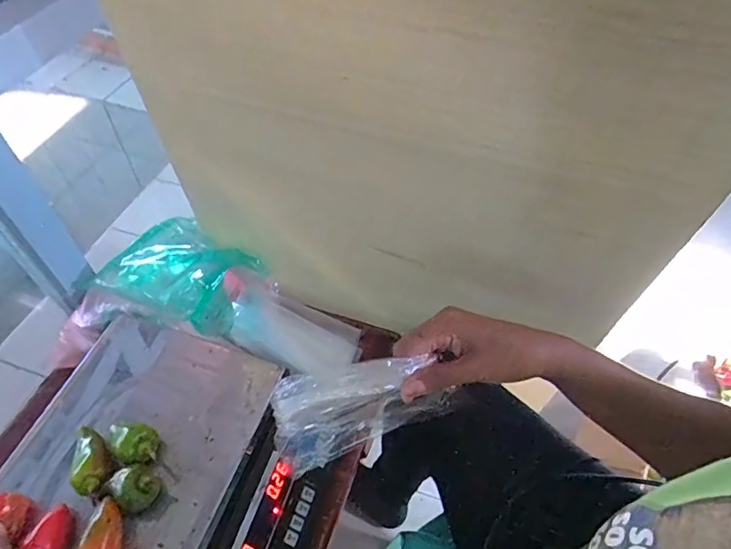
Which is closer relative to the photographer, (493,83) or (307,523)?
(493,83)

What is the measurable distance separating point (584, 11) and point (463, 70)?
91 mm

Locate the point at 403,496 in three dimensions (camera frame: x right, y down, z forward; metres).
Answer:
(0.070, 0.403, 0.908)

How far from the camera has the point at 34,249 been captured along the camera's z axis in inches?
25.09

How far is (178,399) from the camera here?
55.0 cm

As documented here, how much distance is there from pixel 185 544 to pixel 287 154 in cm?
39.4

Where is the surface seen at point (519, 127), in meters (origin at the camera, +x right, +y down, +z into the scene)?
(0.122, -0.116, 0.394)

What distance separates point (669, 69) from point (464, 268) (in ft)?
0.947

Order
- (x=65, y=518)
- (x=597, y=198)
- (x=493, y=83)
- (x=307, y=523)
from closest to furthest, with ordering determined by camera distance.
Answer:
(x=493, y=83) < (x=597, y=198) < (x=65, y=518) < (x=307, y=523)

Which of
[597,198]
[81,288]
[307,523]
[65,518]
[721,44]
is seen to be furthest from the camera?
[81,288]

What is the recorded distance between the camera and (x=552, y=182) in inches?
16.60

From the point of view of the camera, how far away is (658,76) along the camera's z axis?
1.060ft

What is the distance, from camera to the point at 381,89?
1.352ft

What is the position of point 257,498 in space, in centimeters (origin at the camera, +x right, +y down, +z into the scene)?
(-11.5, 24.0, 53.4)

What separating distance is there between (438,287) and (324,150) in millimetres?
220

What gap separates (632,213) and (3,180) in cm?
65.7

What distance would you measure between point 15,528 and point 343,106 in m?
0.492

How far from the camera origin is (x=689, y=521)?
26.0 cm

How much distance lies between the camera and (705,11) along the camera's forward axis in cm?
28.5

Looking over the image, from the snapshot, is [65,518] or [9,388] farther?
[9,388]

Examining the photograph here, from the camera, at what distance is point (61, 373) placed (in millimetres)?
693

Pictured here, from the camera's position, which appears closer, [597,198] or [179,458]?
[597,198]

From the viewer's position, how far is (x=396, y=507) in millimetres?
929
